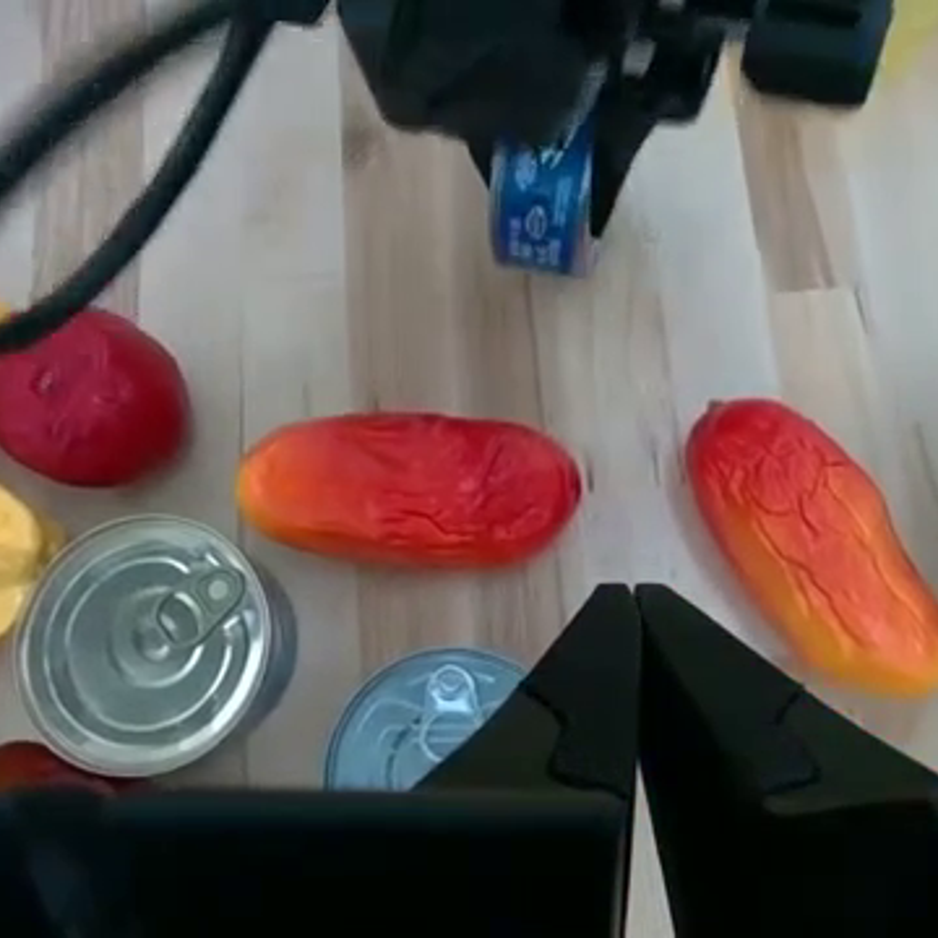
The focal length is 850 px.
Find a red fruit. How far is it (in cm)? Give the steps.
Location: (87, 394)
Opposite edges: (10, 452), (173, 360)
Size in pixels = sqrt((173 - 10)^2 + (452 - 360)^2) = 187 px
Physical size ≈ 6.2 cm
Depth = focal length * physical size / size in pixels = 850 * 6.2 / 187 = 28.2 cm
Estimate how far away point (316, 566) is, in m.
0.330
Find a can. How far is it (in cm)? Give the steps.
Location: (155, 650)
Opposite edges: (29, 712), (265, 574)
Size in pixels = sqrt((265 - 29)^2 + (712 - 574)^2) = 273 px
Physical size ≈ 8.8 cm
Depth = focal length * physical size / size in pixels = 850 * 8.8 / 273 = 27.4 cm
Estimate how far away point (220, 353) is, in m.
0.350
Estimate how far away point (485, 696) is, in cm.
28.9
